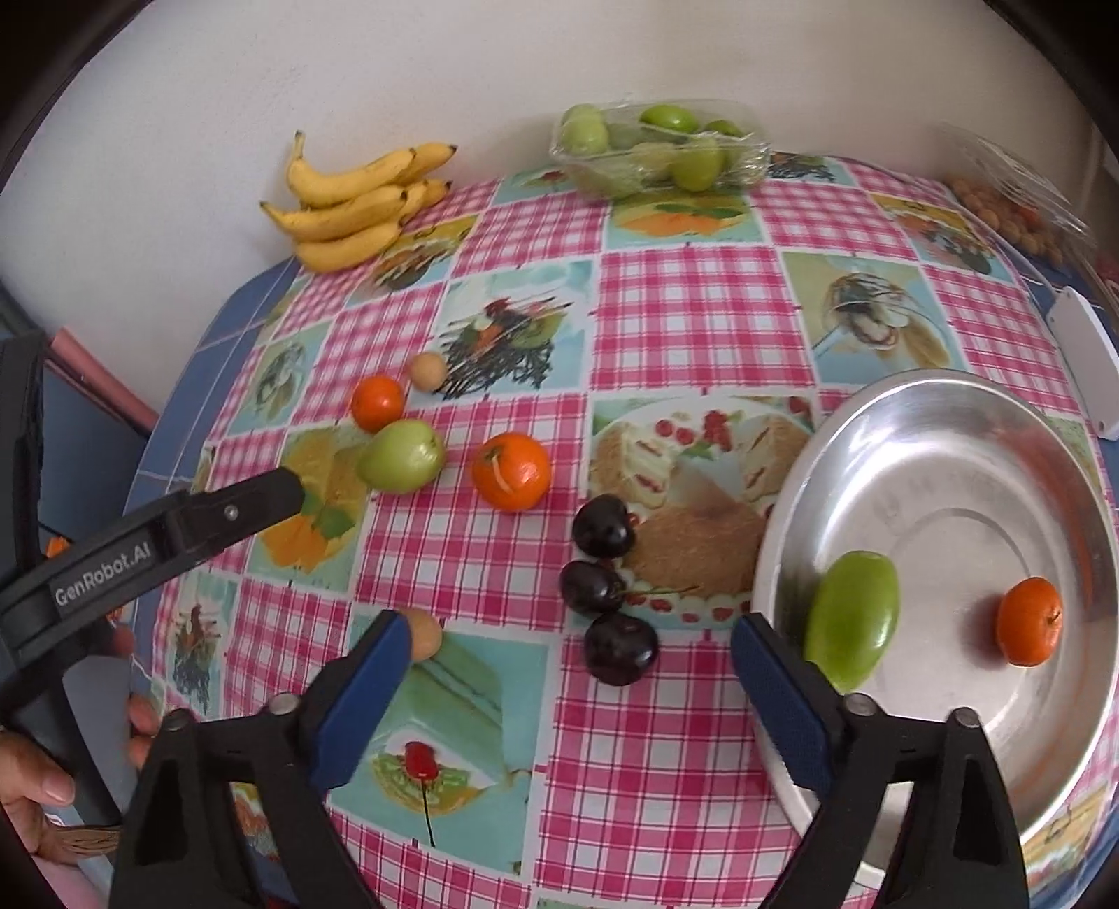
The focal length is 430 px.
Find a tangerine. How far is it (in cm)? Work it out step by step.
Pixel: (510, 471)
Endpoints: (487, 502), (536, 440)
Apparent size = sqrt((536 - 487)^2 + (502 - 440)^2) = 79 px
Actual size: about 3.6 cm
Distance = focal length * actual size / apparent size = 430 * 3.6 / 79 = 19.6 cm
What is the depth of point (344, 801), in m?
0.17
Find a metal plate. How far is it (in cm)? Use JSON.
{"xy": [934, 471], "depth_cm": 15.6}
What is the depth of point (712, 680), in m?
0.16
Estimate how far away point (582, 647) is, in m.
0.18
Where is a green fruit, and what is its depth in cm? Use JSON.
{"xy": [852, 619], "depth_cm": 12.3}
